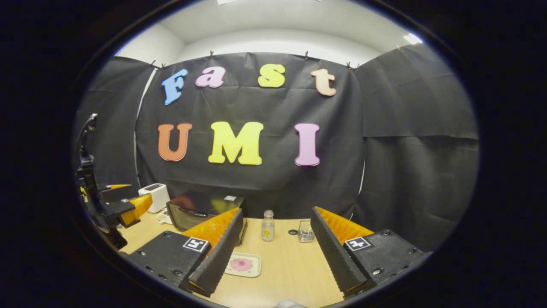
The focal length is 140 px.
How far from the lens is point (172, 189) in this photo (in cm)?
78.9

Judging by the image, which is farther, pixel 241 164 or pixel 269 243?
pixel 241 164

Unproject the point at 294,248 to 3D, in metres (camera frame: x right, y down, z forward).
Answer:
(0.092, 0.467, 0.491)

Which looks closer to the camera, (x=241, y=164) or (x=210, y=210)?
(x=210, y=210)

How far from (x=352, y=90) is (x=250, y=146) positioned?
93.5 centimetres

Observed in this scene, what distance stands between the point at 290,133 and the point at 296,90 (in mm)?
373

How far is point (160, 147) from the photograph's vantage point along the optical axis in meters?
0.764

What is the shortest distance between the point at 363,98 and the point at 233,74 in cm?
103.0

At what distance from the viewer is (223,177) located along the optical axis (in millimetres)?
848

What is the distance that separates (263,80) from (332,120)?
0.586 metres

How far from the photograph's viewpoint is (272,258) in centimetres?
41.7

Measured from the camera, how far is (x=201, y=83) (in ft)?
2.543

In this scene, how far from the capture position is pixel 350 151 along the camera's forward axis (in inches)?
33.18

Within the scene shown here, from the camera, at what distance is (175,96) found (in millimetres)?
720

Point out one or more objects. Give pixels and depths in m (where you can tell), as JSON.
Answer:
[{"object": "dark round lid", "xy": [292, 232], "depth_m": 0.624}, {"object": "small clear bottle", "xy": [267, 226]}, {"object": "oven", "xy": [194, 211], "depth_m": 0.451}, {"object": "pale tray", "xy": [252, 270]}]

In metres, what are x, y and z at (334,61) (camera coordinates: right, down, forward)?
(0.558, -1.005, 0.866)

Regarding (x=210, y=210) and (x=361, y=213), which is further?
(x=361, y=213)

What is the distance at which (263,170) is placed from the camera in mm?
852
